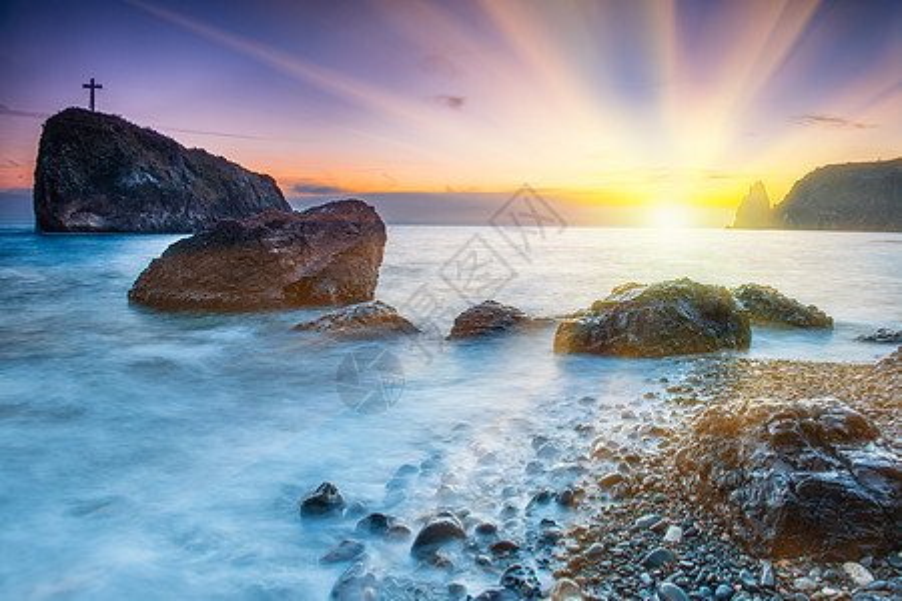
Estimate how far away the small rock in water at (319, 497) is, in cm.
328.5
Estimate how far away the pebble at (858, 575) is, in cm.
213.3
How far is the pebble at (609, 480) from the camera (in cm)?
325.4
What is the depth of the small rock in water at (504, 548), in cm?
269.1
